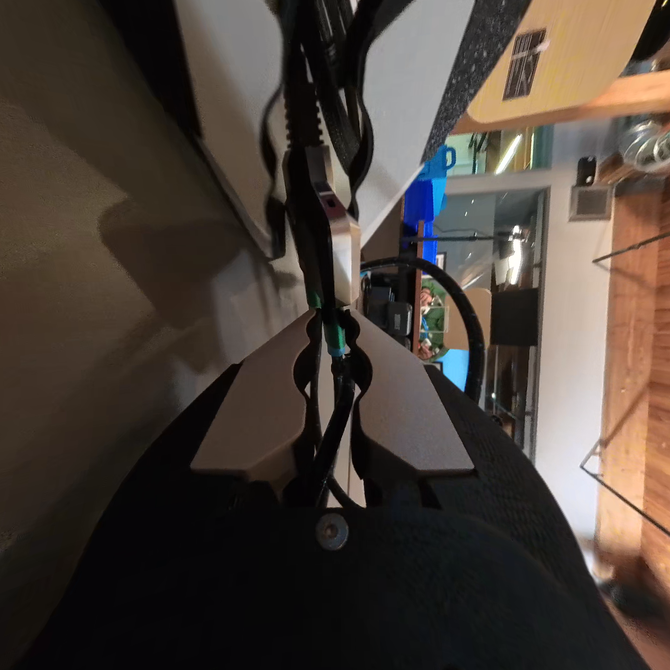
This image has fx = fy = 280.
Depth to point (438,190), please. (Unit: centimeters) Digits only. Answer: 197.7
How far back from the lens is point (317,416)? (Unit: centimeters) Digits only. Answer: 22.1
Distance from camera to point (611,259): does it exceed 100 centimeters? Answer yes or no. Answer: yes
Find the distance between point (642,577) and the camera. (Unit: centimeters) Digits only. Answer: 309.8
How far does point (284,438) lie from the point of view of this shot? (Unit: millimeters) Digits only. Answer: 71
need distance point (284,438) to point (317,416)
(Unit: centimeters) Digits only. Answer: 15.5
